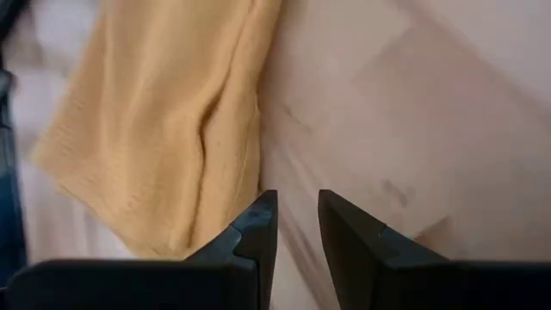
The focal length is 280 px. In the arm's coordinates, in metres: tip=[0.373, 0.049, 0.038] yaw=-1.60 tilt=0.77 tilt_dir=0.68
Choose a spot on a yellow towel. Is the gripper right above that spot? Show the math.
Yellow towel: pixel (164, 89)
Where the gripper would land: (335, 204)
Error right in the image ≈ -0.107 m
Error up in the image ≈ 0.078 m
Image right, in the arm's axes = (cos(yaw), sin(yaw)) = (cos(-1.60), sin(-1.60)) = (-0.029, -1.000)
Image up, in the arm's axes = (-sin(yaw), cos(yaw)) = (1.000, -0.029)
Move = error right · image right + error up · image up = -0.107 · (-0.029, -1.000) + 0.078 · (1.000, -0.029) = (0.081, 0.105) m
Target = tip + move = (0.373, 0.049) + (0.081, 0.105) = (0.454, 0.154) m
Length of the move = √(0.081² + 0.105²) = 0.133 m
Lined up (within 0.02 m)? 0.133 ≥ 0.02, so no
